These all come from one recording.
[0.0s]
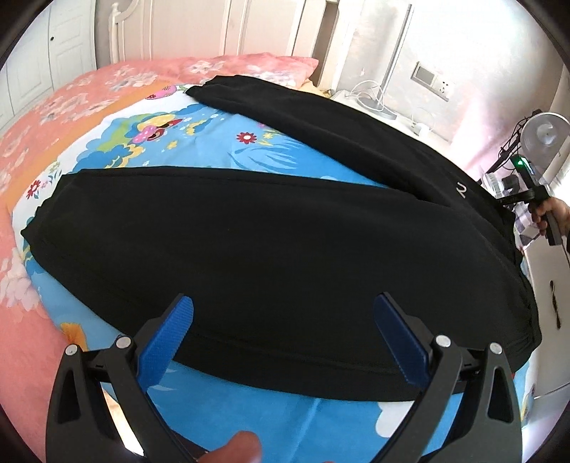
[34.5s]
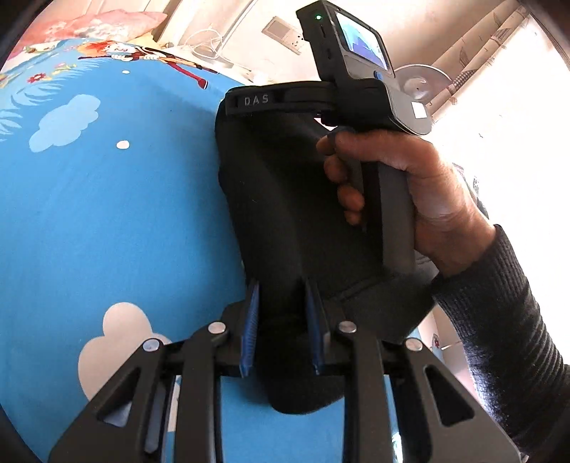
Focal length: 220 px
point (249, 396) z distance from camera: 9.3 cm
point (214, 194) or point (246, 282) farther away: point (214, 194)
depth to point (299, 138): 19.1 cm
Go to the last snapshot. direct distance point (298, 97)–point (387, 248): 11.5 cm
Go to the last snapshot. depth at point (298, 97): 11.7 cm
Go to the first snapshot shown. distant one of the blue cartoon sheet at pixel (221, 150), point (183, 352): the blue cartoon sheet at pixel (221, 150)
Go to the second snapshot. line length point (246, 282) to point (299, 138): 14.0 cm
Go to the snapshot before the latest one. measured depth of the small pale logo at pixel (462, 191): 34.0 cm
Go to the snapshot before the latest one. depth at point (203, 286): 16.2 cm
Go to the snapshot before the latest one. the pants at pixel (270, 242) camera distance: 19.6 cm
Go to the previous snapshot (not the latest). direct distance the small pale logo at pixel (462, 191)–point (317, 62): 65.8 cm
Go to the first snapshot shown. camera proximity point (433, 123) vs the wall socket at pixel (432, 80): the wall socket at pixel (432, 80)
